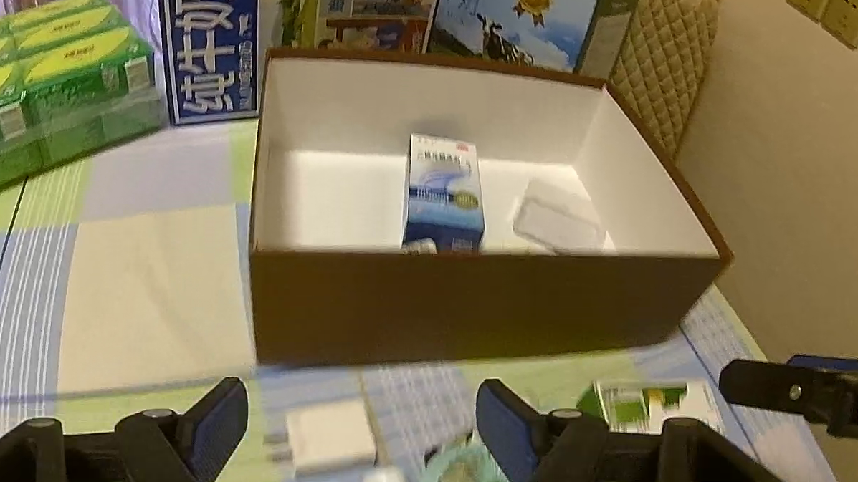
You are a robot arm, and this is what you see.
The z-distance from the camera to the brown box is 324 mm.
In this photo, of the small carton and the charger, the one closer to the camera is the charger.
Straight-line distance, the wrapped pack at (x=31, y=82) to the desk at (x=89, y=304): 223 mm.
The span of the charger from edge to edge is 53 mm.
